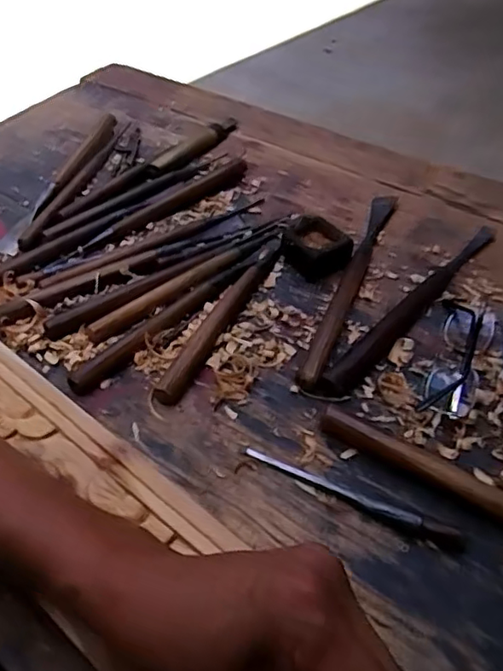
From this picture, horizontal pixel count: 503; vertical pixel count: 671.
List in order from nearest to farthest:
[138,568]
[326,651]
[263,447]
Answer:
1. [326,651]
2. [138,568]
3. [263,447]

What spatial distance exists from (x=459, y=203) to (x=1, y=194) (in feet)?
1.571

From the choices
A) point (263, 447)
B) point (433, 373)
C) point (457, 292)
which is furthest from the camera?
point (457, 292)

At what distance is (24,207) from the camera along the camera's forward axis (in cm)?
60.6

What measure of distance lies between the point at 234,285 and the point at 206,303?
0.033 m

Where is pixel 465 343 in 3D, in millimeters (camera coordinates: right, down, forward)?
(163, 5, 491)

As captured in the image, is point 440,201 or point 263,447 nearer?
point 263,447

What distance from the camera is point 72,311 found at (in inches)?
19.21

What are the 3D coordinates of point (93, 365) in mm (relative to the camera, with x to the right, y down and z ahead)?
(-122, 23, 453)

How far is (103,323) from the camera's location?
0.477 meters

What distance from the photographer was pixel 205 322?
0.493 metres

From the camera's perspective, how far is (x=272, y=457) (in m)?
0.412

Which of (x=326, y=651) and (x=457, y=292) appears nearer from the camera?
(x=326, y=651)

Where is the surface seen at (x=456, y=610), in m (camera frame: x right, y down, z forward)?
(0.111, 0.151, 0.355)

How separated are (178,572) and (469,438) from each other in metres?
0.249

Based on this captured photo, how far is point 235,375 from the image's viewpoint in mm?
457

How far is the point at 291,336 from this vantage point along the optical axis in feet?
1.627

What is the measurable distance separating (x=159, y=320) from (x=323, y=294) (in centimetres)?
14.4

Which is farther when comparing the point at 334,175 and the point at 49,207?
the point at 334,175

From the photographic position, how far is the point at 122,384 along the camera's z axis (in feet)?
1.486

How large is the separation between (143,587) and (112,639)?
29mm

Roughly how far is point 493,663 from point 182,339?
0.287m

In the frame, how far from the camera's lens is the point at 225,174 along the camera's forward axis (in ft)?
2.106
